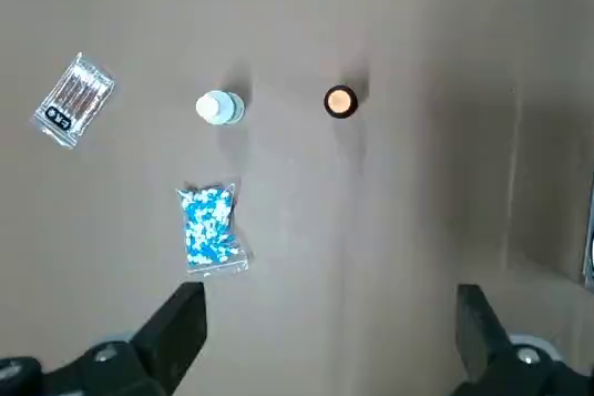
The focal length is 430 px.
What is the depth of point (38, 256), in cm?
66.8
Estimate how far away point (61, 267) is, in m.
0.67
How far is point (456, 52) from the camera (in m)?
0.64
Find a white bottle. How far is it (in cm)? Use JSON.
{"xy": [219, 107], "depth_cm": 56.0}
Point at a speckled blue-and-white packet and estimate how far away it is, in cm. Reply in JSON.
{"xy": [213, 245], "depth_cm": 65.7}
